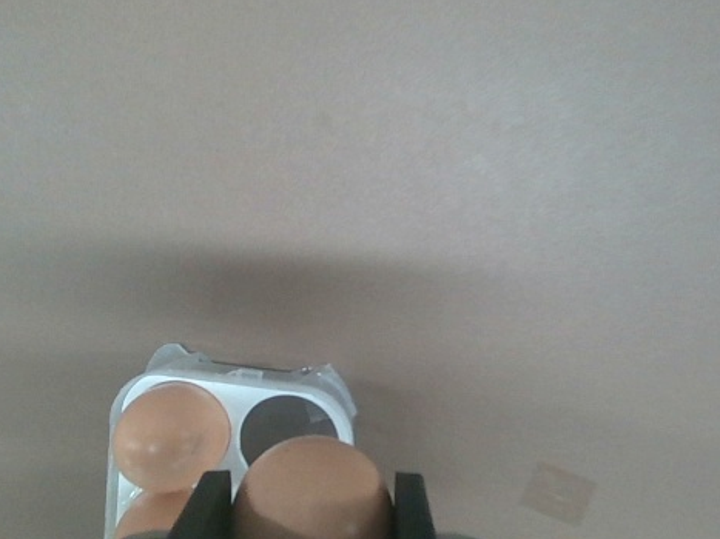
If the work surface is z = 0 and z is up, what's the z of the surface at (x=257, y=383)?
~2.7 centimeters.
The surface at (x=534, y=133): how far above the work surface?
~0.0 centimeters.
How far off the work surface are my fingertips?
~11.3 centimeters.
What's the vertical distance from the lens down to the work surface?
~26.7 centimeters.
